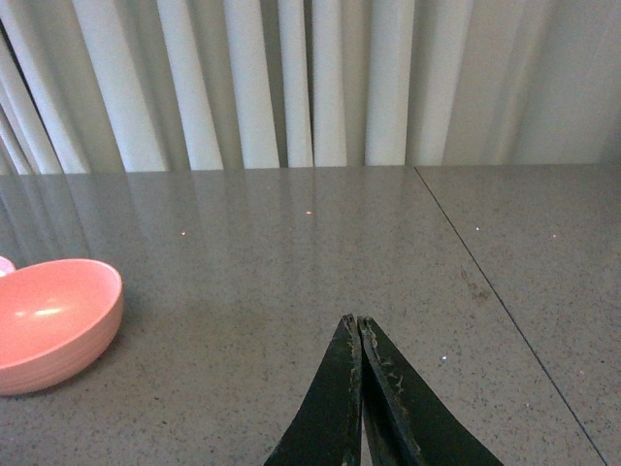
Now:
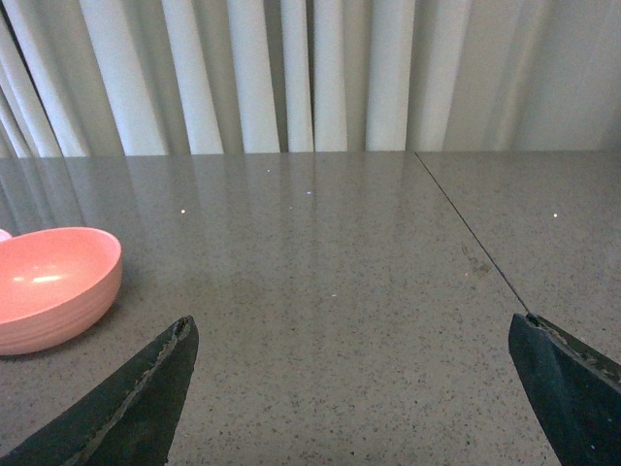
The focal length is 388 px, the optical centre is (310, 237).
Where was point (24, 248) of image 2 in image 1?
[25, 281]
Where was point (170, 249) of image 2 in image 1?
[170, 274]
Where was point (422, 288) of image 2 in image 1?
[421, 317]
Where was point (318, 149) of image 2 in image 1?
[318, 163]
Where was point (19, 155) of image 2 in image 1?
[20, 172]
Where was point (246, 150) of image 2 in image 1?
[246, 166]
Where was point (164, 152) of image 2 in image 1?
[164, 168]
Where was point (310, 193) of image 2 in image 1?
[309, 213]
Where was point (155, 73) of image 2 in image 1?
[155, 90]
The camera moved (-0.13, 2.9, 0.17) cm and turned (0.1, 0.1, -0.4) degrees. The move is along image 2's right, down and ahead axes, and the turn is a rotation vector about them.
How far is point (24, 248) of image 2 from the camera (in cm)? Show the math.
Same point in image 1: (25, 281)
Lens distortion: small
Corrected for the turn = (25, 281) rotated by (-0.1, -0.1, 0.4) degrees = (24, 280)
Parallax in y = 280 - 248 = 32 px
Pixels from centre = 280 - 237 = 43 px
Depth = (focal length * move down - pixels from centre * move ahead) / parallax = (388 * 2.9 - 43 * 0.17) / 32 = (1125.2 - 7.31) / 32 = 1117.89 / 32 = 34.9 cm
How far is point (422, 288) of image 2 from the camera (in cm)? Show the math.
Same point in image 1: (421, 317)
Lens distortion: small
Corrected for the turn = (421, 317) rotated by (-0.1, -0.1, 0.4) degrees = (420, 318)
Parallax in y = 318 - 288 = 30 px
Pixels from centre = 318 - 237 = 81 px
Depth = (focal length * move down - pixels from centre * move ahead) / parallax = (388 * 2.9 - 81 * 0.17) / 30 = (1125.2 - 13.77) / 30 = 1111.43 / 30 = 37.0 cm
